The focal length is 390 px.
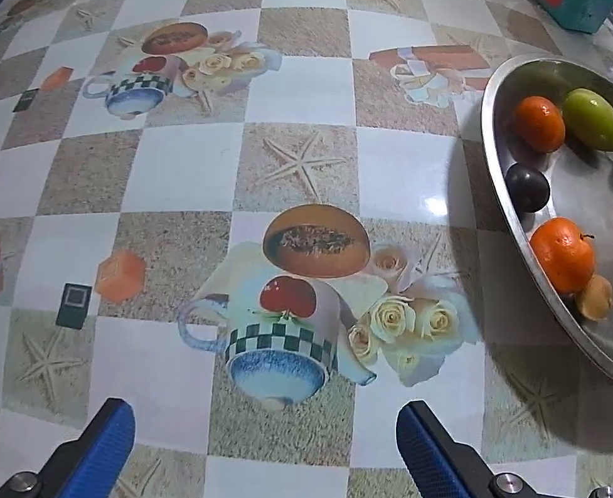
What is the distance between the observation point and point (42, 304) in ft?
0.597

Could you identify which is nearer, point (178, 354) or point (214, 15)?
point (178, 354)

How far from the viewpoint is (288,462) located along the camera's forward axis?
0.156 m

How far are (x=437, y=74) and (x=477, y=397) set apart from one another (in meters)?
0.209

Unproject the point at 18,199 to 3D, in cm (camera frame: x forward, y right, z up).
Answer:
(21.0, -19.5, 4.1)

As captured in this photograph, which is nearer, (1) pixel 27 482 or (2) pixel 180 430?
(1) pixel 27 482

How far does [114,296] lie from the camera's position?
184mm

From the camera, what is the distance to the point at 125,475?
0.150 metres

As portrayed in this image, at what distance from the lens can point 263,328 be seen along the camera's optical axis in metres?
0.180

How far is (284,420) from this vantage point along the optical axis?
164 mm

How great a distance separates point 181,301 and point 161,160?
9.0cm

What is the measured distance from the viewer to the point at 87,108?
237 mm

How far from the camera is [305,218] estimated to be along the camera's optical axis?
201 mm

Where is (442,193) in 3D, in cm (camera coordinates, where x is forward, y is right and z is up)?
(20.9, 7.7, 3.3)

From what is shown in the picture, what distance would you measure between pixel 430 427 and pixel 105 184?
0.216m

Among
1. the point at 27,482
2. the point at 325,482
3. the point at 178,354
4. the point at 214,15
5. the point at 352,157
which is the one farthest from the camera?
the point at 214,15

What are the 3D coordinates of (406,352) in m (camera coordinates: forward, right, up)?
(0.177, 0.049, -0.049)

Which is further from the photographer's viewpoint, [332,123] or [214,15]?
[214,15]

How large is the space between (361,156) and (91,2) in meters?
0.326

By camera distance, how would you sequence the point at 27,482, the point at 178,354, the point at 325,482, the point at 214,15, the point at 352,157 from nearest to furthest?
the point at 27,482 < the point at 325,482 < the point at 178,354 < the point at 352,157 < the point at 214,15

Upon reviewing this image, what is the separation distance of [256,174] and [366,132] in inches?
2.79

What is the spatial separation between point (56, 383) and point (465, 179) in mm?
259

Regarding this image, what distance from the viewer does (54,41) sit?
271 millimetres
